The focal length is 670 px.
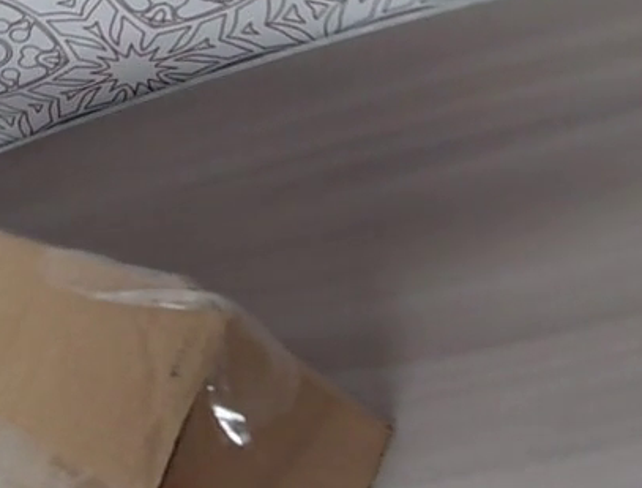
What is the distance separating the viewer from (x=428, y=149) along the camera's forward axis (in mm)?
321

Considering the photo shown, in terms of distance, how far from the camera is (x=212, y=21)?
14.95 inches

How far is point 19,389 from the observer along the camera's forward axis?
148 mm

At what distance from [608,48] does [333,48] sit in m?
0.157

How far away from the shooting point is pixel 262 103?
0.368m

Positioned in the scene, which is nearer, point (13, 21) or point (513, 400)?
point (513, 400)

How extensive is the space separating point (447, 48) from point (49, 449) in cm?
28.5

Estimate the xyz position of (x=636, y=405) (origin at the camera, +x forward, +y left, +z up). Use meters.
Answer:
(0.242, -0.133, -0.066)

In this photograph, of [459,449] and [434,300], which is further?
[434,300]

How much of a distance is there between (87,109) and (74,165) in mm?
62

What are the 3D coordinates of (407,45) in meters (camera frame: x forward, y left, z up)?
(0.350, -0.050, 0.108)

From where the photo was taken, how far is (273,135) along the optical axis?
14.04 inches

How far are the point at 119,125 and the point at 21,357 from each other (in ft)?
0.910

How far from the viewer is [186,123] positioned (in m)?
0.382

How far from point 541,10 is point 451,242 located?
0.143m

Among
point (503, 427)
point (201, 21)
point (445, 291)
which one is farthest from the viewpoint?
point (201, 21)

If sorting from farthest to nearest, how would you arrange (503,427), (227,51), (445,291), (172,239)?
(227,51), (172,239), (445,291), (503,427)

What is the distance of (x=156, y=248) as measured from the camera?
1.163ft

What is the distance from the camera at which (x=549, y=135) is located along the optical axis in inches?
11.89

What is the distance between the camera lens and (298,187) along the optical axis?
1.112ft

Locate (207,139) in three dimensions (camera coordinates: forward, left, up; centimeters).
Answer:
(37.2, 6.5, 6.0)

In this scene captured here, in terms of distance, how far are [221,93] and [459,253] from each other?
0.575 feet

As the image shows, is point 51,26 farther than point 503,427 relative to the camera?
Yes
